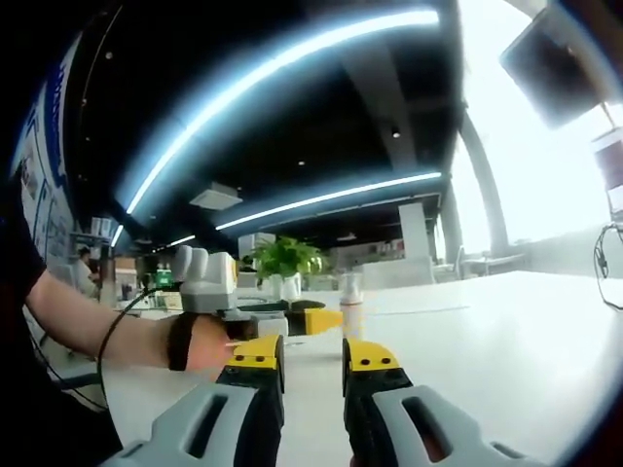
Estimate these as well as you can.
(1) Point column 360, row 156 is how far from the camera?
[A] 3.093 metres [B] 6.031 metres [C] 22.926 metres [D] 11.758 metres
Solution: [A]
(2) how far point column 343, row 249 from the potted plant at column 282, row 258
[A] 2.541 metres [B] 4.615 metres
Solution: [B]
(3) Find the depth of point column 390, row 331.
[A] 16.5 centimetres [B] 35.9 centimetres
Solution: [B]
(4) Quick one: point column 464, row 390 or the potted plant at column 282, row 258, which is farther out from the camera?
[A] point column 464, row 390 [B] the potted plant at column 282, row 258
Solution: [B]
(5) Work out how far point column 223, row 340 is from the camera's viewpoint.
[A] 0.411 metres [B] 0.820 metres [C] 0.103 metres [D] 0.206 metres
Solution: [D]
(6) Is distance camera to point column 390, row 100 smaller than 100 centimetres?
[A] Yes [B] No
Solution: [B]
